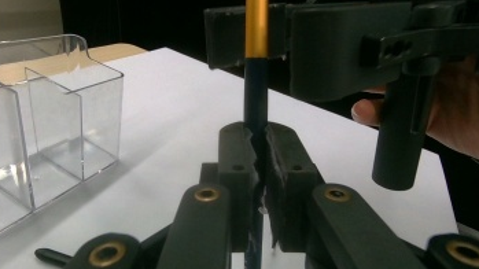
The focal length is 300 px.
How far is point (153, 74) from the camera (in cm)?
45.2
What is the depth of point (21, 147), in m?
0.176
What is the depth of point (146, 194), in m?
0.247
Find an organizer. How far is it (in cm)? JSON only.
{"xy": [29, 98], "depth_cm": 16.7}
